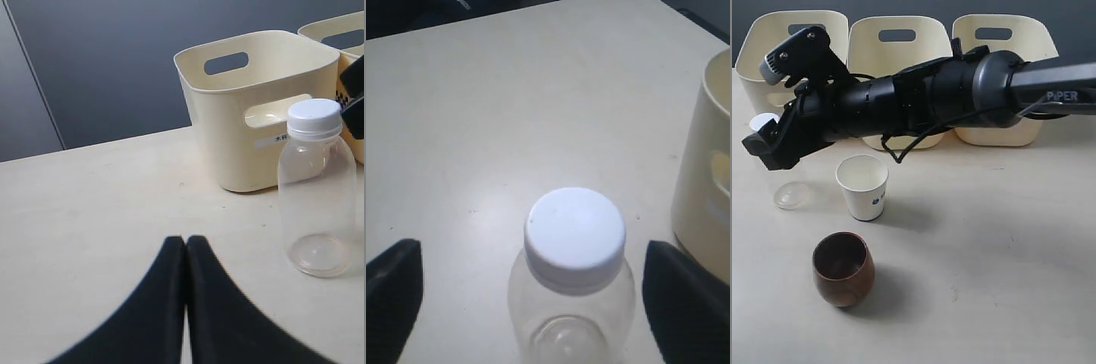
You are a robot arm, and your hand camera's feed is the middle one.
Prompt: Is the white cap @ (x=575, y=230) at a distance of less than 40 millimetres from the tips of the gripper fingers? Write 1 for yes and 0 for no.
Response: 1

